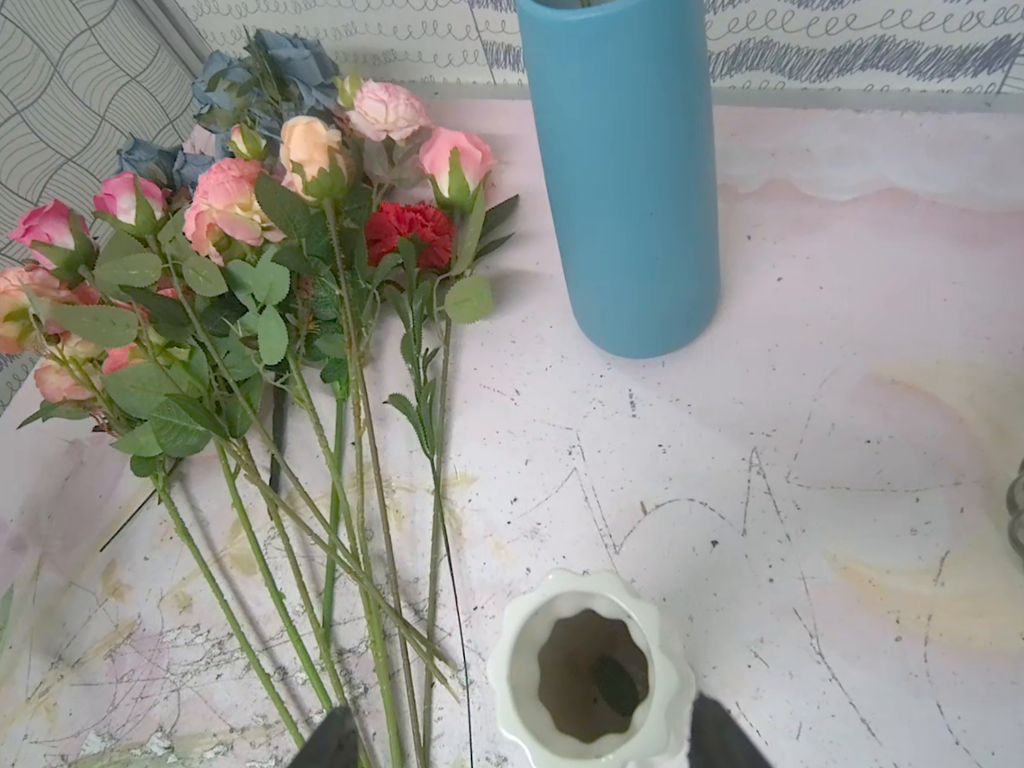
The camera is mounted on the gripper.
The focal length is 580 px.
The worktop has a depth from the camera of 12.7 inches.
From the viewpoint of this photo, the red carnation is 16.6 inches away.
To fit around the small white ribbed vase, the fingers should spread 2.0 inches.
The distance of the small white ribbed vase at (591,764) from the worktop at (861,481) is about 9.9 inches.
